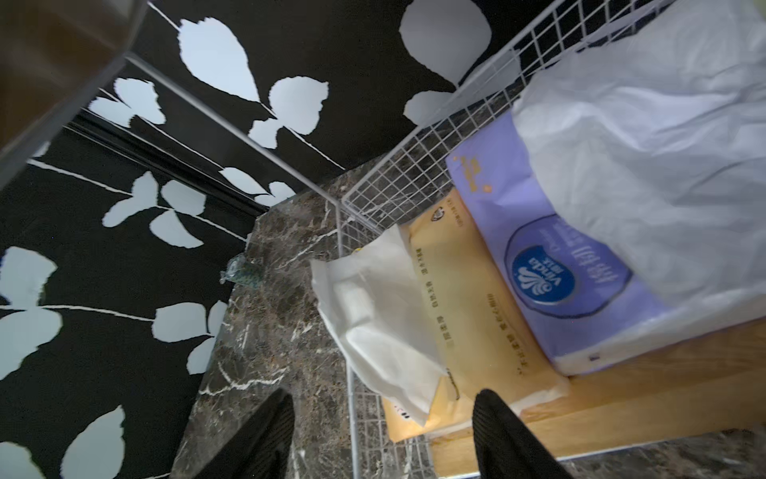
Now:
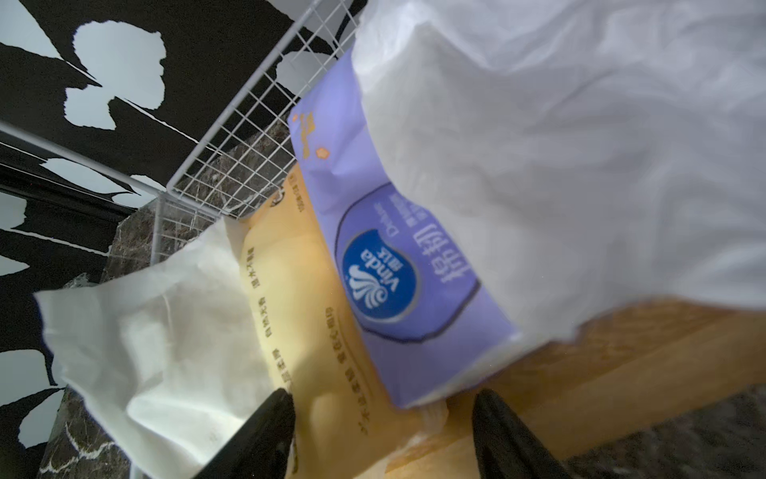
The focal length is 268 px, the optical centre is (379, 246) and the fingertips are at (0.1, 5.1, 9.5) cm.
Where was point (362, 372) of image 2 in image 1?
[520, 337]
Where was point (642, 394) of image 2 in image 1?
[756, 399]
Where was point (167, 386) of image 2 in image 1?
[374, 324]
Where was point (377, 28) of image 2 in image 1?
[545, 109]
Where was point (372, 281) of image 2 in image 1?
[538, 278]
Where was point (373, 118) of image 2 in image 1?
[541, 171]
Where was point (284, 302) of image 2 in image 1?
[450, 286]
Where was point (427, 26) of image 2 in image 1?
[592, 118]
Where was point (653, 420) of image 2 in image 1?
[763, 420]
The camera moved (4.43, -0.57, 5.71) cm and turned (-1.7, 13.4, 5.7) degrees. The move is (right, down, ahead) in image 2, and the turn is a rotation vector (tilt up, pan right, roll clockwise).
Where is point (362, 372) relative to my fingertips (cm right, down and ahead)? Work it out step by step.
Match in image 1: (520, 337)
Lens distortion: small
Corrected for the turn = (520, 337) rotated by (1.7, -13.4, -5.7) degrees = (454, 310)
Parallax in x = 454 - 362 = 92 px
Pixels from centre = 454 - 379 = 75 px
Depth = (focal length * move right - pixels from centre * move ahead) / parallax = (268 * 4.43 - 75 * 5.71) / 92 = (1187.24 - 428.25) / 92 = 758.99 / 92 = 8.2 cm
Right of the camera: about -0.5 cm
Down from the camera: about 3.6 cm
Offset = (right, down, depth) - fingertips = (-0.5, 3.6, 8.2) - (0.1, 5.1, 9.5) = (-0.6, -1.5, -1.3) cm
If I closed now, would that point be between the fingertips? no
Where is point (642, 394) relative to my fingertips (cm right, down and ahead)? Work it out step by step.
Match in image 1: (756, 399)
Lens distortion: small
Corrected for the turn = (756, 399) rotated by (1.7, -13.4, -5.7) degrees = (619, 329)
Parallax in y = 329 - 394 = -65 px
Pixels from centre = 329 - 246 = 83 px
Depth = (focal length * move down - pixels from centre * move ahead) / parallax = (268 * (-0.57) - 83 * 5.71) / (-65) = (-152.76 - 473.93) / (-65) = -626.69 / (-65) = 9.6 cm
Right of the camera: about 9.5 cm
Down from the camera: about 5.0 cm
Offset = (right, down, depth) - fingertips = (9.5, 5.0, 9.6) - (0.1, 5.1, 9.5) = (9.4, -0.1, 0.1) cm
If I closed now, would that point be between the fingertips? no
